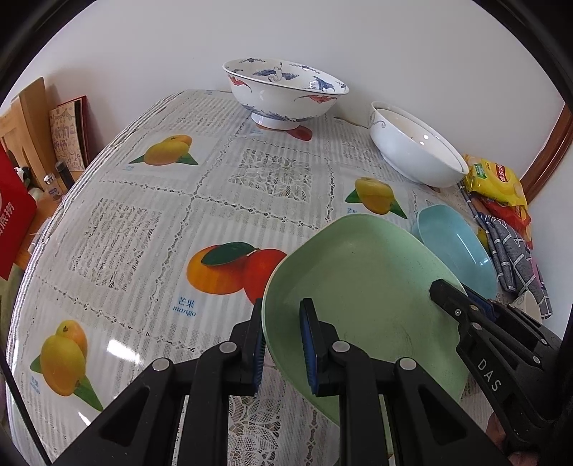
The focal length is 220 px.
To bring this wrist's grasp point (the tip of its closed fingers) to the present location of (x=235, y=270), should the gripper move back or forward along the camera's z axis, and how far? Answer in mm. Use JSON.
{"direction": "forward", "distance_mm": 30}

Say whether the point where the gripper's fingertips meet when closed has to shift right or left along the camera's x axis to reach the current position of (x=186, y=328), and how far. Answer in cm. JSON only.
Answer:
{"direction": "left", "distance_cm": 6.4}

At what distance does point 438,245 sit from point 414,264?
10.0 centimetres

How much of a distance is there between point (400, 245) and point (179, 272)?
0.569 ft

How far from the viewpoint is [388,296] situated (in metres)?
0.154

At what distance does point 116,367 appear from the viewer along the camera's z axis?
0.332 feet

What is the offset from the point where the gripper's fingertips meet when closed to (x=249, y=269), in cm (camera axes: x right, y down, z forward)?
(-2.5, -2.0, 3.2)

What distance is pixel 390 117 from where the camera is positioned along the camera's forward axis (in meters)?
0.321

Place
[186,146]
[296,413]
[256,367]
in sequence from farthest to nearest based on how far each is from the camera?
[186,146], [296,413], [256,367]

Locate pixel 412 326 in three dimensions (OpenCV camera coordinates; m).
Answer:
(0.101, 0.060, 0.144)

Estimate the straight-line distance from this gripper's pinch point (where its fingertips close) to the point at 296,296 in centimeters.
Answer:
1.0

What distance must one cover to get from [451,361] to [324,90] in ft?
1.276

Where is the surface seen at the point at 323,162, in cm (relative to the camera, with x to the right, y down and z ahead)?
(5.1, -10.8, 25.5)

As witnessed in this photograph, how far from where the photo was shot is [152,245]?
0.506ft

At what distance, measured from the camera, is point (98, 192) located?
0.546ft

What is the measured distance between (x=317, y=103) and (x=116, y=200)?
24.8 cm

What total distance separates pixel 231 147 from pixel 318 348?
0.773ft

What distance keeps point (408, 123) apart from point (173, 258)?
0.450 meters

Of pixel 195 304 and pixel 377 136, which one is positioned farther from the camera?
pixel 377 136

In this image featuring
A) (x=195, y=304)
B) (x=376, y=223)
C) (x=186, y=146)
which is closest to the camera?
(x=195, y=304)

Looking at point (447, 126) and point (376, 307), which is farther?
point (447, 126)

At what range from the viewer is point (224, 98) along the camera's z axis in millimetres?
315

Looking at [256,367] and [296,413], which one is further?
[296,413]

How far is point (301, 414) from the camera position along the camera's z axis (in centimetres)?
11.5

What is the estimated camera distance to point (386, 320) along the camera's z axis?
0.480 feet

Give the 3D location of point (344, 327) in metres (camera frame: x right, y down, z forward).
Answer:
(0.041, 0.052, 0.138)

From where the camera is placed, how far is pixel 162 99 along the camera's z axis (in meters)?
0.297
